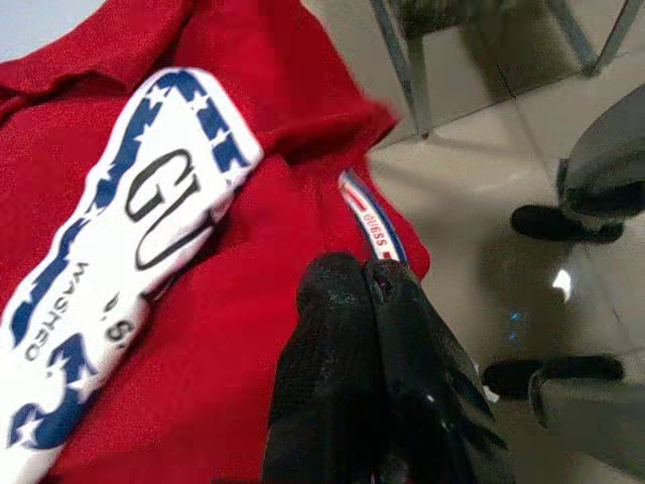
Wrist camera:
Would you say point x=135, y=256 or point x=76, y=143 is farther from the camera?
point x=76, y=143

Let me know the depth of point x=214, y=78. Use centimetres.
17.9

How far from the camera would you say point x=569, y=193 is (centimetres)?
50.5

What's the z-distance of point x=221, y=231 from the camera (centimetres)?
16.3

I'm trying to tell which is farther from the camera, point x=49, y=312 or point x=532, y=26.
point x=532, y=26

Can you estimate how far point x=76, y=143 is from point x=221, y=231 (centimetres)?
9.5

